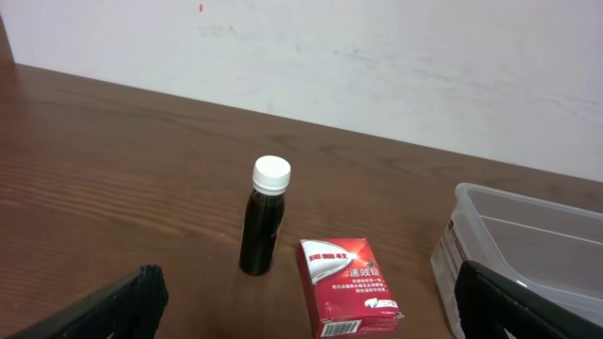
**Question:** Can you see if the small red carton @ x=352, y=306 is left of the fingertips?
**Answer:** no

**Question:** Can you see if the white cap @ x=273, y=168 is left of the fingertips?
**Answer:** yes

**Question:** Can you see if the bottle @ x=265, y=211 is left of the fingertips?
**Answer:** yes

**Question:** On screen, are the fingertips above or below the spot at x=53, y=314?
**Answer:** above

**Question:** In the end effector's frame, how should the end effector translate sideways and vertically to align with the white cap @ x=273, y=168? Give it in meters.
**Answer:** 0.023 m left / 0.031 m down

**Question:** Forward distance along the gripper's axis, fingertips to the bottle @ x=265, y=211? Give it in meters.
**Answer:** roughly 0.139 m

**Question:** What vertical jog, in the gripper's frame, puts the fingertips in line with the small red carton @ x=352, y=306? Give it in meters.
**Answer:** 0.133 m down

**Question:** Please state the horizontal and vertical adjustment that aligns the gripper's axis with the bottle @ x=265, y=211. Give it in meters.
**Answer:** 0.031 m left / 0.068 m down

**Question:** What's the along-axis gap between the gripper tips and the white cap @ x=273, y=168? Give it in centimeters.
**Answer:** roughly 14.4 cm

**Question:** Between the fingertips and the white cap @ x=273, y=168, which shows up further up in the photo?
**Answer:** the white cap @ x=273, y=168

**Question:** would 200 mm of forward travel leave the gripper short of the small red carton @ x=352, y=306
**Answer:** no

